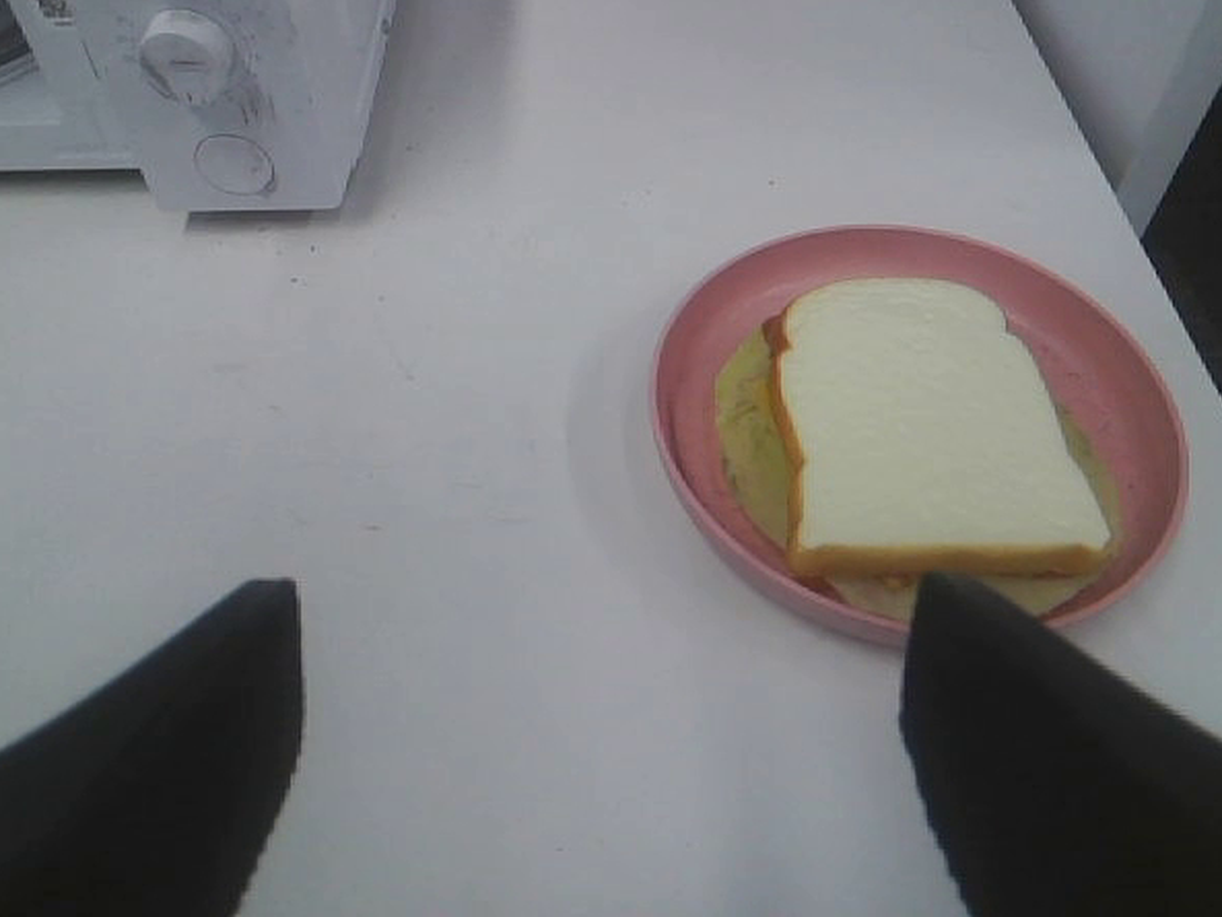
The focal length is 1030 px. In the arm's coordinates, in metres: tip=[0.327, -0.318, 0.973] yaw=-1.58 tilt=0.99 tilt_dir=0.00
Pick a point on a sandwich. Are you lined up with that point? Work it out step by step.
Sandwich: pixel (934, 423)
Spot straight below the gripper: below the picture
Gap right in the picture ≈ 0.127 m
Gap up in the picture ≈ 0.167 m
Picture right, in the arm's axes = (cos(yaw), sin(yaw)) = (cos(-1.58), sin(-1.58)) = (-0.009, -1.000)
Picture up, in the arm's axes = (-sin(yaw), cos(yaw)) = (1.000, -0.009)
Move = gap right × picture right + gap up × picture up = 0.127 × (-0.009, -1.000) + 0.167 × (1.000, -0.009) = (0.166, -0.129) m
New position = tip + move = (0.327, -0.318) + (0.166, -0.129) = (0.493, -0.447) m
Distance to move = √(0.166² + (-0.129)²) = 0.210 m
Lined up (within 0.02 m)? 0.210 ≥ 0.02, so no
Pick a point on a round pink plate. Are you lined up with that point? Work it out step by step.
Round pink plate: pixel (1130, 361)
Spot straight below the gripper: below the picture
Gap right in the picture ≈ 0.225 m
Gap up in the picture ≈ 0.215 m
Picture right, in the arm's axes = (cos(yaw), sin(yaw)) = (cos(-1.58), sin(-1.58)) = (-0.009, -1.000)
Picture up, in the arm's axes = (-sin(yaw), cos(yaw)) = (1.000, -0.009)
Move = gap right × picture right + gap up × picture up = 0.225 × (-0.009, -1.000) + 0.215 × (1.000, -0.009) = (0.213, -0.227) m
New position = tip + move = (0.327, -0.318) + (0.213, -0.227) = (0.540, -0.545) m
Distance to move = √(0.213² + (-0.227)²) = 0.311 m
Lined up (within 0.02 m)? 0.311 ≥ 0.02, so no
